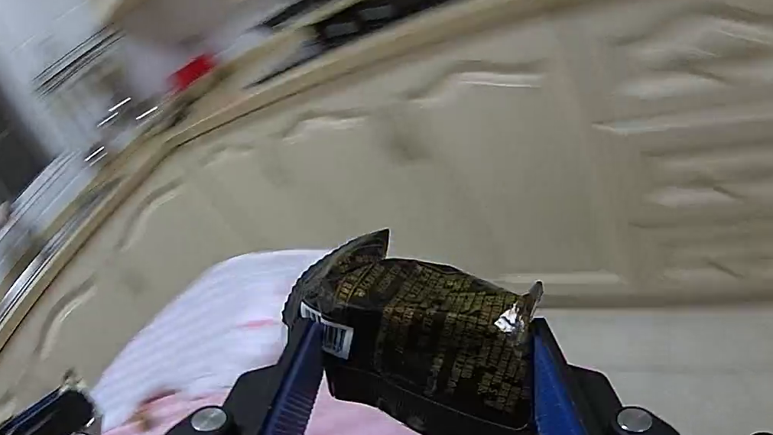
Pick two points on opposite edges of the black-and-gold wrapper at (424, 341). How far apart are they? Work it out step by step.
True span ≈ 4.5 cm
Endpoints: (398, 421), (450, 266)
Span in pixels = √((450 - 398)² + (421 - 266)²) = 163 px
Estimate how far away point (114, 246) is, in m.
1.165
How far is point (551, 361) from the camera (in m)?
0.101
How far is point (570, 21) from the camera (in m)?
0.635
